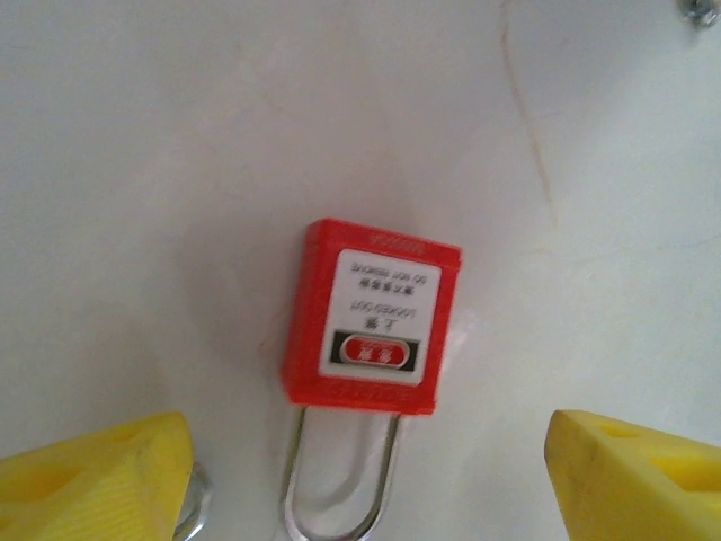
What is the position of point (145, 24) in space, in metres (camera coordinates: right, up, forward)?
(-0.054, 0.061, 0.109)

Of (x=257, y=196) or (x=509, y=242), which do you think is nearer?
(x=257, y=196)

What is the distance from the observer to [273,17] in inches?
4.67

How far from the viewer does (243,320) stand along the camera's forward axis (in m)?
0.119

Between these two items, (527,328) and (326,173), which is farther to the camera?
(527,328)

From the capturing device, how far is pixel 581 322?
154 mm

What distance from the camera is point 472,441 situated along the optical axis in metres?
0.142

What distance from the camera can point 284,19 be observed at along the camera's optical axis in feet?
0.393

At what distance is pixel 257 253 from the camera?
0.120 meters

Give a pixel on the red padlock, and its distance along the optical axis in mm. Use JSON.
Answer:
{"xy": [372, 317], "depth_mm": 114}

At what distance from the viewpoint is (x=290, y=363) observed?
0.115 m

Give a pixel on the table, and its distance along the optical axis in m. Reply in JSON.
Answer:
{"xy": [170, 158], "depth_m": 0.112}

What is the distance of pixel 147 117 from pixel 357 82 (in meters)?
0.057

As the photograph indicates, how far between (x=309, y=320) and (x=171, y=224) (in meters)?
0.043

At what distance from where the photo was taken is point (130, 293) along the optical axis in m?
0.110

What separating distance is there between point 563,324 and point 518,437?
0.042 metres

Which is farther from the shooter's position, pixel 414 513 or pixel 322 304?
pixel 414 513

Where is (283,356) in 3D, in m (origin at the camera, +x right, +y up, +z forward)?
(-0.022, -0.024, 0.123)

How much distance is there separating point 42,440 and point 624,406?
18.3 cm
